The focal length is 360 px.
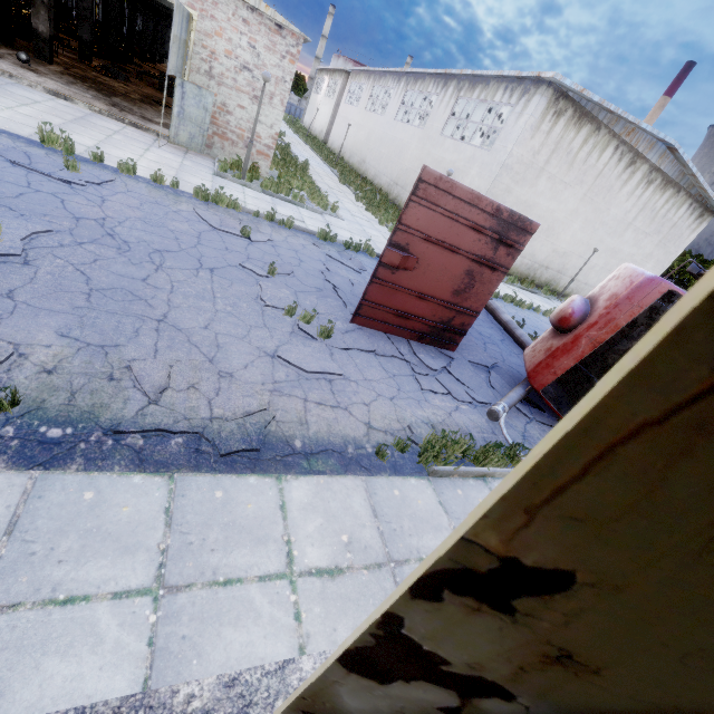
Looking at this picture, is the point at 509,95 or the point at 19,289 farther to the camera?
the point at 509,95

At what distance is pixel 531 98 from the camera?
15742mm

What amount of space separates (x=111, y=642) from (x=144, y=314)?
3861 millimetres

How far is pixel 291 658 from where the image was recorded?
2576 mm

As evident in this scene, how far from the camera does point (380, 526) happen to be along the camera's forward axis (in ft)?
12.4

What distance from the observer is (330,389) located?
209 inches

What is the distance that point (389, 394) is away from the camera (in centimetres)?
586

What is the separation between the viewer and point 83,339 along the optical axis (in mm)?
4145

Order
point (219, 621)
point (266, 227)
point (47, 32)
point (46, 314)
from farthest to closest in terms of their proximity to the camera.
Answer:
1. point (47, 32)
2. point (266, 227)
3. point (46, 314)
4. point (219, 621)

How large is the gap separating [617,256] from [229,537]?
88.8 ft

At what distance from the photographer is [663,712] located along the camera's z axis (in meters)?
0.54

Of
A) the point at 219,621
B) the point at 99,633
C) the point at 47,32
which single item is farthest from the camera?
the point at 47,32

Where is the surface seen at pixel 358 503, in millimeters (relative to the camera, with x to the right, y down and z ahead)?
(18, 1597, 3887)

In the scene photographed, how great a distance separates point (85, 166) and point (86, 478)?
8.56m

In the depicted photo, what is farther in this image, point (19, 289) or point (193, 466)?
point (19, 289)

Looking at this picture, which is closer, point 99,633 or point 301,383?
point 99,633

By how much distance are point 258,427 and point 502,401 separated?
4.74 m

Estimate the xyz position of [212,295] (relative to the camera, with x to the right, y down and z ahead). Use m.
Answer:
(-2.45, -1.05, 6.07)

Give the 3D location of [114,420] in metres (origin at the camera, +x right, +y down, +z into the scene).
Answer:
(-2.38, 0.62, 3.50)

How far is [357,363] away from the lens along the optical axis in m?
6.23

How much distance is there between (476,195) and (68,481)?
666 cm

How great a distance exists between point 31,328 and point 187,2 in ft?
45.3

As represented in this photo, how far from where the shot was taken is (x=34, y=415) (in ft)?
10.5
